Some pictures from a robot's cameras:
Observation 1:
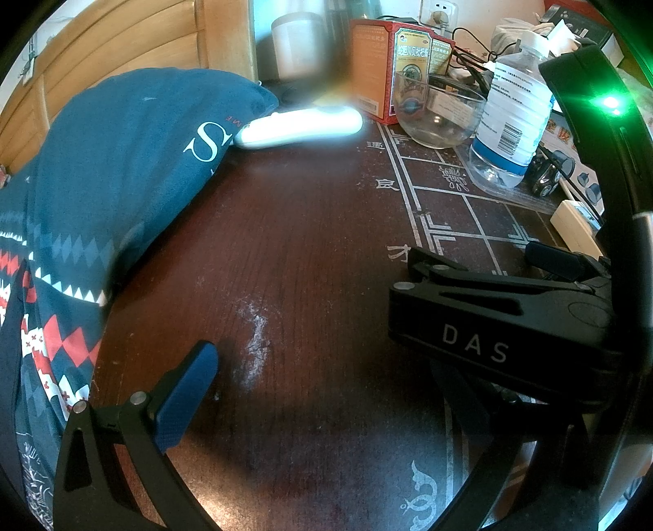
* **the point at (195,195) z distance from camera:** 17.3 centimetres.
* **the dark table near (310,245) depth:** 14.5 centimetres.
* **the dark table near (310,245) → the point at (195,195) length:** 10.8 centimetres.
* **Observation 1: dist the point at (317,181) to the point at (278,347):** 12.5 centimetres.
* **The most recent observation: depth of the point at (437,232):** 15.4 centimetres.
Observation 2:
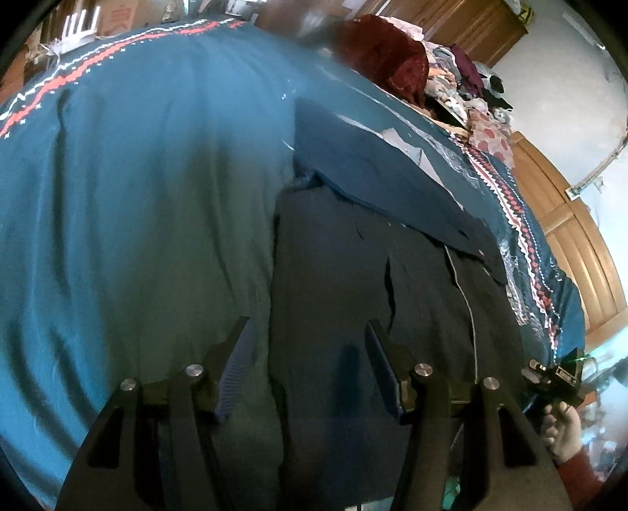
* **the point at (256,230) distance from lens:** 16.6 centimetres.
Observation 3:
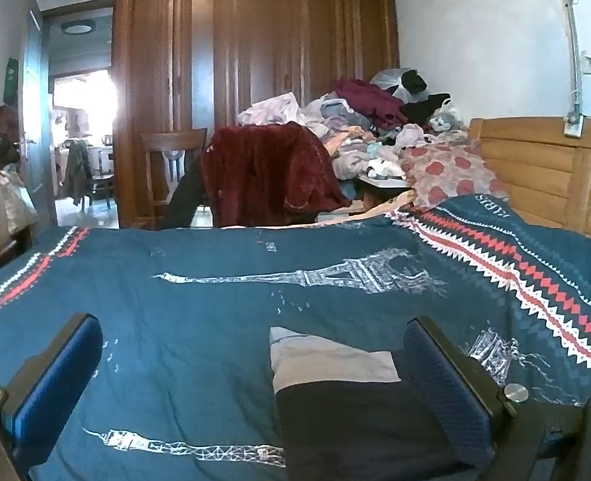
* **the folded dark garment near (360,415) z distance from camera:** 48.1 centimetres.
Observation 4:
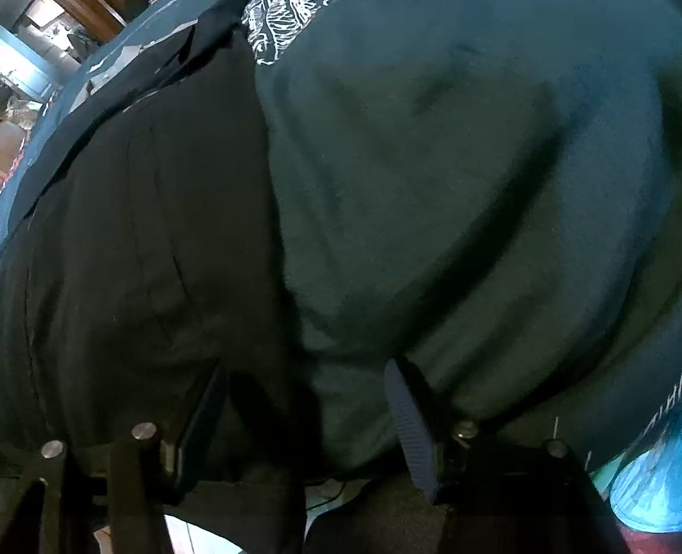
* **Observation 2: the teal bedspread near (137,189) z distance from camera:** 13.0 centimetres.
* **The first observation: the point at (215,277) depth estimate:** 13.1 centimetres.
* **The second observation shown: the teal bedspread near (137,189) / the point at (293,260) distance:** 12.4 centimetres.
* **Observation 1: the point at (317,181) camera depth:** 18.0 centimetres.
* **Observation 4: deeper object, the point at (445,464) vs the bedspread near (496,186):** The bedspread near (496,186).
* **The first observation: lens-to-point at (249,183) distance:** 18.0 centimetres.
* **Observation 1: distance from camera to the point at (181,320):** 11.6 centimetres.
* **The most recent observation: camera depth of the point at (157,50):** 25.4 centimetres.
